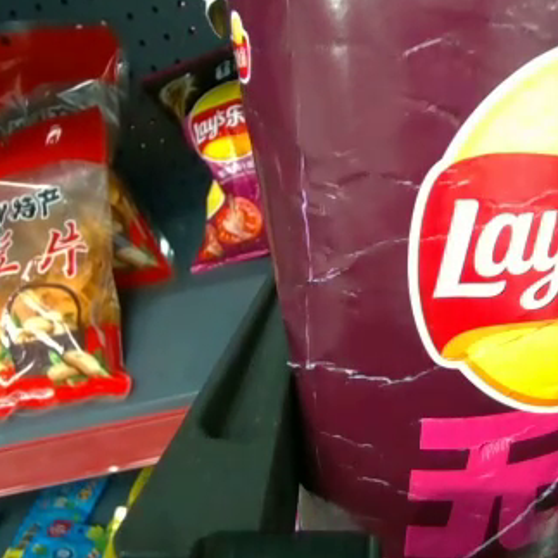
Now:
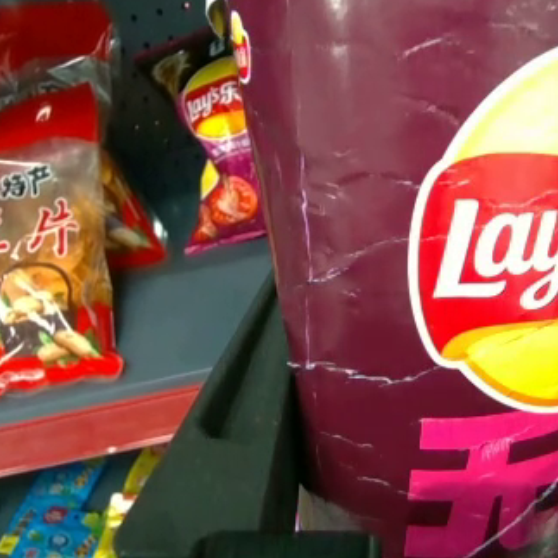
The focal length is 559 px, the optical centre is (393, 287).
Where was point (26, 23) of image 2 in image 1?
[37, 48]
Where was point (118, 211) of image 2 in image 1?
[125, 231]
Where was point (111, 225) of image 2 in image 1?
[118, 244]
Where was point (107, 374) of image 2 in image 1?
[116, 392]
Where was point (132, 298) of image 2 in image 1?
[139, 317]
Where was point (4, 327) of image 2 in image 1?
[14, 347]
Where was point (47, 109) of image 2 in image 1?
[57, 132]
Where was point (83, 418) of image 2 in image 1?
[92, 437]
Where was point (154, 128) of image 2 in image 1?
[160, 147]
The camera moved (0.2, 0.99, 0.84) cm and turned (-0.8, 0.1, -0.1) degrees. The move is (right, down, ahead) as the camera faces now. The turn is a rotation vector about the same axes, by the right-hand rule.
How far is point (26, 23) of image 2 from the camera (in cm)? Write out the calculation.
Match in image 1: (37, 48)
Lens distortion: small
With the camera's turn undone = (37, 48) rotated by (0.8, -0.1, 0.1) degrees = (34, 38)
Disparity in y = 38 - 23 = 15 px
Pixels from centre = 38 - 287 = -249 px
Depth = (focal length * move down - pixels from centre * move ahead) / disparity = (559 * 0.99 - (-249) * 0.84) / 15 = (553.41 - (-209.16)) / 15 = 762.57 / 15 = 50.8 cm
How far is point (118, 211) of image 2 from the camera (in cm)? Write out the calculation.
Match in image 1: (125, 231)
Lens distortion: small
With the camera's turn undone = (125, 231) rotated by (0.8, -0.1, 0.1) degrees = (123, 223)
Disparity in y = 223 - 211 = 12 px
Pixels from centre = 223 - 287 = -64 px
Depth = (focal length * move down - pixels from centre * move ahead) / disparity = (559 * 0.99 - (-64) * 0.84) / 12 = (553.41 - (-53.76)) / 12 = 607.17 / 12 = 50.6 cm
